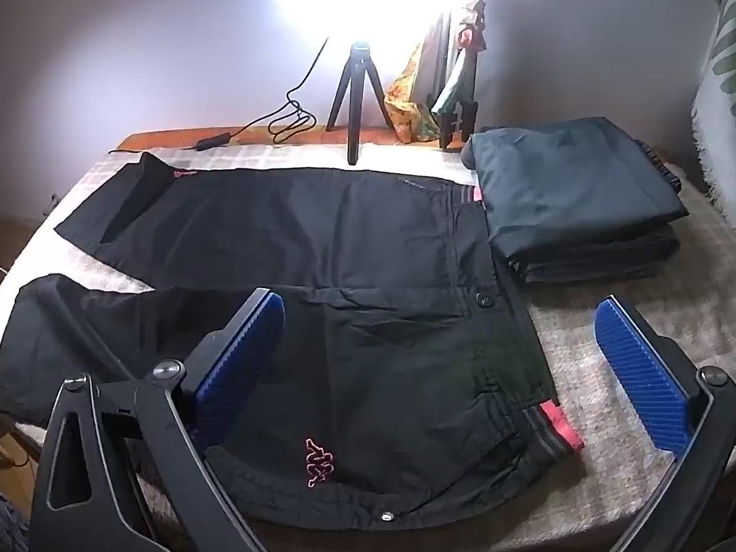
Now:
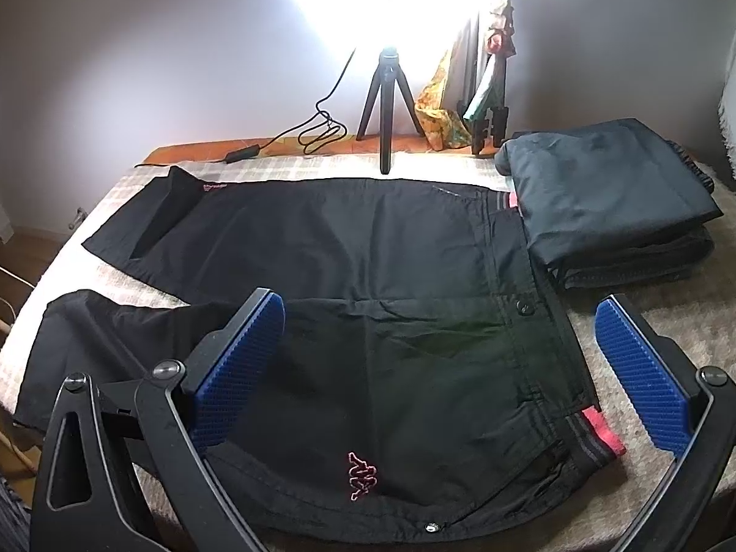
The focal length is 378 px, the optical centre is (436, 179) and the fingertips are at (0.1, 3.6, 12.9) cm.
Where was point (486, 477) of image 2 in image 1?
[443, 467]
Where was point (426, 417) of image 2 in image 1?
[384, 405]
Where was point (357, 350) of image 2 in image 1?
[317, 337]
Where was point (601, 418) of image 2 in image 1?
[559, 413]
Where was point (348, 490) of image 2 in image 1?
[306, 476]
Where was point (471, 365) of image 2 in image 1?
[430, 354]
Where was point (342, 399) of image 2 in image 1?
[301, 385]
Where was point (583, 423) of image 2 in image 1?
[541, 416]
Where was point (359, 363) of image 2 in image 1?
[318, 349]
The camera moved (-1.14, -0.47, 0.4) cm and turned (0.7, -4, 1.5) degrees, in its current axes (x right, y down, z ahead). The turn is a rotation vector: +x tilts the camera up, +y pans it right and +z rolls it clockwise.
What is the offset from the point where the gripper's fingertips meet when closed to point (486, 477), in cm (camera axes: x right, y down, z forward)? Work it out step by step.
Match in image 1: (443, 467)
Lens distortion: too large to triangulate
Estimated depth ≈ 21.2 cm
Right of the camera ≈ 3.7 cm
Down from the camera ≈ 22.0 cm
Offset = (right, down, depth) - fingertips = (3.7, 22.0, 21.2) - (0.1, 3.6, 12.9) = (3.6, 18.4, 8.3) cm
Would the fingertips close on that exact spot? no
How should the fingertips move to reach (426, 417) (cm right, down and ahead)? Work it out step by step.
Match in image 1: (384, 405)
Lens distortion: too large to triangulate
Estimated depth ≈ 25.6 cm
Right of the camera ≈ -0.8 cm
Down from the camera ≈ 18.9 cm
Offset = (right, down, depth) - fingertips = (-0.8, 18.9, 25.6) - (0.1, 3.6, 12.9) = (-0.9, 15.3, 12.7) cm
Would the fingertips close on that exact spot? no
